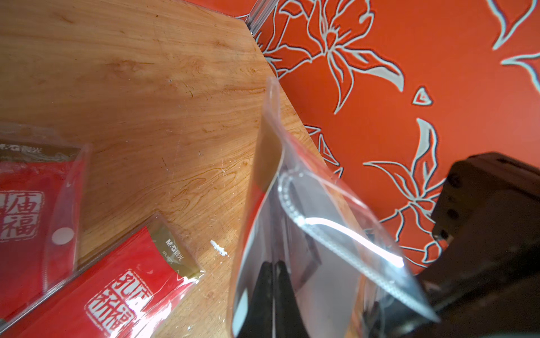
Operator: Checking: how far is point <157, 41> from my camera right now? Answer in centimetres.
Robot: Estimated at 30.7 cm.
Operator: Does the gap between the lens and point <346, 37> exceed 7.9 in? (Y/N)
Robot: Y
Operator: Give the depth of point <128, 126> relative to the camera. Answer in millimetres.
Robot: 229 mm.
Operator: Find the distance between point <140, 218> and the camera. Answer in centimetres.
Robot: I'd say 20.2 cm.
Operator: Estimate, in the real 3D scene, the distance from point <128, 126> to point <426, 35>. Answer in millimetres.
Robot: Estimated: 572 mm.
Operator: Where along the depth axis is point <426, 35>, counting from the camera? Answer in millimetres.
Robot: Maybe 402 mm.
